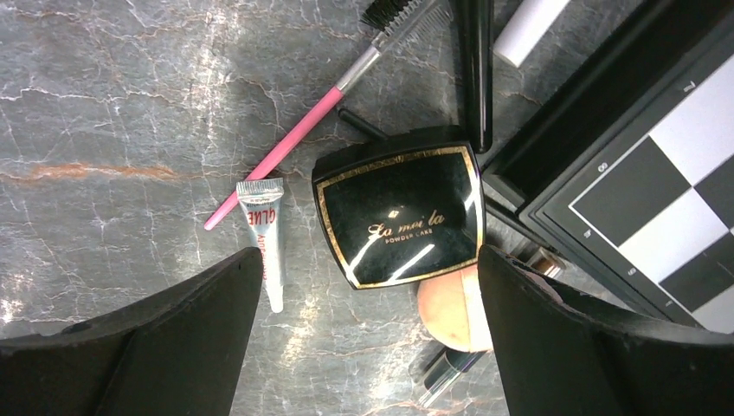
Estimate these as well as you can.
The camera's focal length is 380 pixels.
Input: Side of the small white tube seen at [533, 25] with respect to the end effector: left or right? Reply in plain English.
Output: With respect to the fingers, the small white tube seen at [533, 25] is located on the right.
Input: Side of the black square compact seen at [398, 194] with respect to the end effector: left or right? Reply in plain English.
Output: With respect to the fingers, the black square compact seen at [398, 194] is located on the right.
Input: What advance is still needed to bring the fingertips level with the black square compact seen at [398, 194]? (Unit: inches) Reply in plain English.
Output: The along-axis distance from the fingertips to the black square compact seen at [398, 194] works out to 0.6 in.
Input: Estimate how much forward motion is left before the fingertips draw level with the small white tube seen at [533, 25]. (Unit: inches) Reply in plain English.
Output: Counting only the direction the gripper points, the small white tube seen at [533, 25] is ahead of the jaw tips by 2.1 in.
